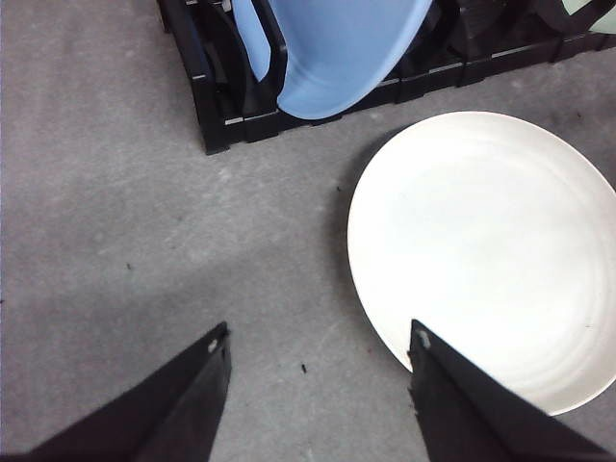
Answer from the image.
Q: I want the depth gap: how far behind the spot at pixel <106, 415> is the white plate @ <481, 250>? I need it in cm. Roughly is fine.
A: The distance from the camera to the white plate @ <481, 250> exceeds that to the spot at pixel <106, 415> by 23 cm.
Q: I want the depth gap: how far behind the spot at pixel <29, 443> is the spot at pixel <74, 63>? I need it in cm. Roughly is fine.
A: The distance from the camera to the spot at pixel <74, 63> exceeds that to the spot at pixel <29, 443> by 8 cm.
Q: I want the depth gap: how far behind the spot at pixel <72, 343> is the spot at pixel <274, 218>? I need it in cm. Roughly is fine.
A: The distance from the camera to the spot at pixel <274, 218> exceeds that to the spot at pixel <72, 343> by 4 cm.
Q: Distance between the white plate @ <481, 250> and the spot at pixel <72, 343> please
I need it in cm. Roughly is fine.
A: The estimated distance from the spot at pixel <72, 343> to the white plate @ <481, 250> is 27 cm.
